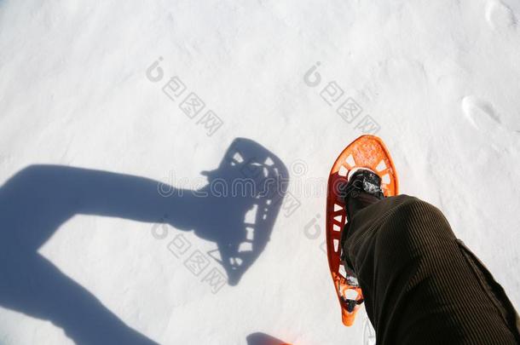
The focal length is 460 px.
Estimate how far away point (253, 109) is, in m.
1.449
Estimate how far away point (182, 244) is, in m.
1.346
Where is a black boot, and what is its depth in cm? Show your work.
Position in the image: (359, 198)
Edge pixels: (341, 259), (368, 170)
Span in the image = sqrt((368 - 341)^2 + (259 - 170)^2) = 93 px
Physical span ≈ 27.0 cm
Depth = focal length * physical span / span in the image = 460 * 27.0 / 93 = 133.5 cm
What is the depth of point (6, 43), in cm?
145.6
